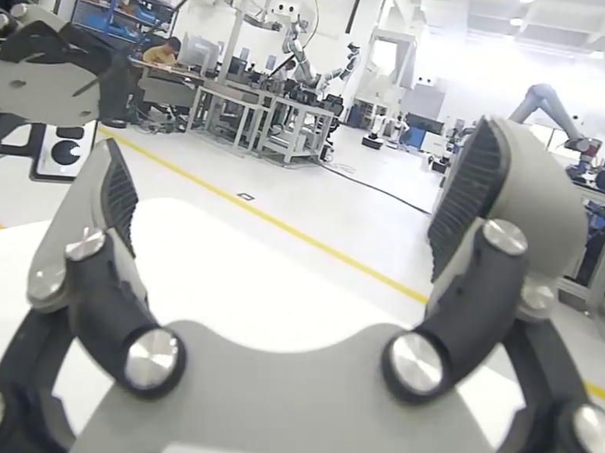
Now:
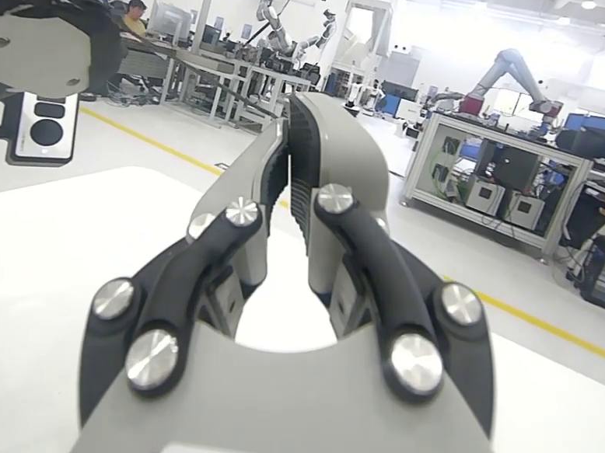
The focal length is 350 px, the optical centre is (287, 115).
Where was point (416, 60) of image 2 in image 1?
[441, 92]
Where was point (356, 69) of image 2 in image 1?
[380, 101]
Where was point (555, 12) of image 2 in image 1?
[588, 46]
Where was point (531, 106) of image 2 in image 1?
[567, 144]
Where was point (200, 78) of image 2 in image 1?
[225, 107]
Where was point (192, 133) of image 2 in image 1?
[216, 161]
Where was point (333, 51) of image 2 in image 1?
[357, 83]
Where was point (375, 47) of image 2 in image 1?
[399, 79]
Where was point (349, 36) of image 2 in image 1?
[372, 68]
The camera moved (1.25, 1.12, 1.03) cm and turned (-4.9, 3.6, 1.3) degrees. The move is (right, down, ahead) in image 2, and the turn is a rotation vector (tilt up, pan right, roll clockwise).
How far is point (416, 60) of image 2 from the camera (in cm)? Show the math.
In image 1: (441, 92)
Lens distortion: small
With the camera's turn undone = (441, 92) rotated by (4.9, -3.6, -1.3) degrees = (416, 59)
Shift in y = 59 - 60 = -1 px, too small to triangulate
Depth ≈ 668.5 cm
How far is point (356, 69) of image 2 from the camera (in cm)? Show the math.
In image 1: (380, 101)
Lens distortion: small
With the camera's turn undone = (380, 101) rotated by (4.9, -3.6, -1.3) degrees = (357, 69)
Shift in x = 357 - 356 = 1 px, too small to triangulate
Depth ≈ 664.4 cm
